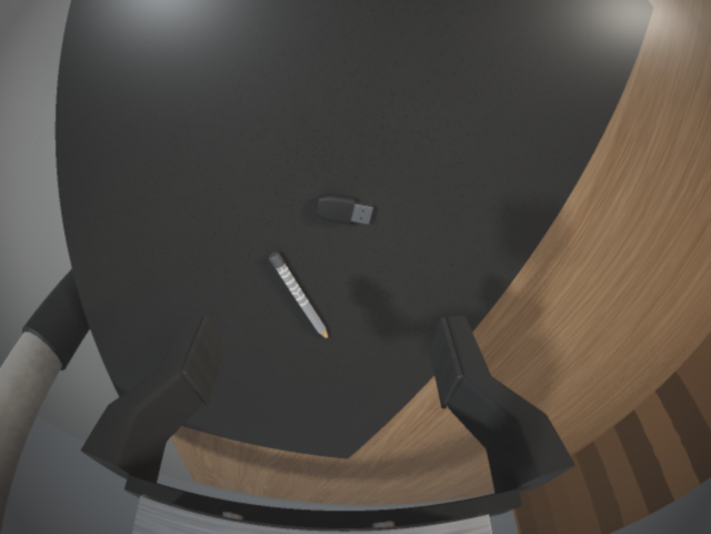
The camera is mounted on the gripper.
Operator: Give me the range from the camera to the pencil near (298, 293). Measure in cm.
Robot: About 22.1 cm
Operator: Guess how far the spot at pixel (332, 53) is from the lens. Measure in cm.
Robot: About 13.7 cm
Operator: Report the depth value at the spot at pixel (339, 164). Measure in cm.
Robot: About 17.5 cm
